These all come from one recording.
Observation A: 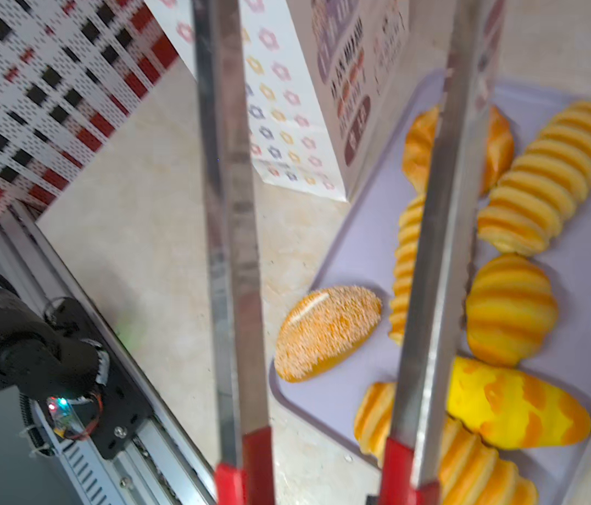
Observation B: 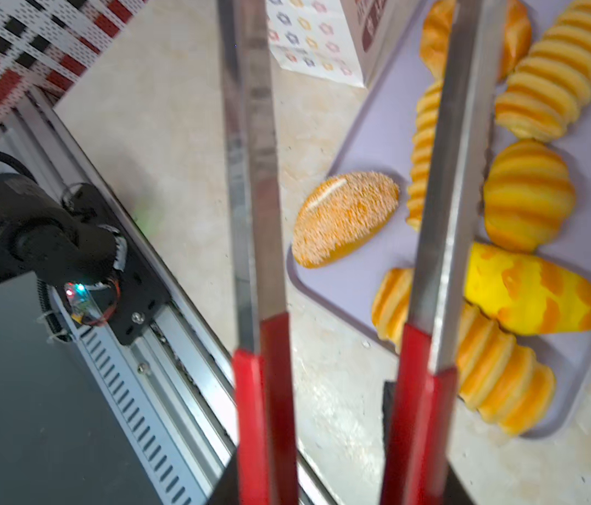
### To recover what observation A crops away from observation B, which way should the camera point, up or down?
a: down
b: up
a

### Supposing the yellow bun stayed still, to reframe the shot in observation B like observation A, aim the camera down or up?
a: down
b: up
b

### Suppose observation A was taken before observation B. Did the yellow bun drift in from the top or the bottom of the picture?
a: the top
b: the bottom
b

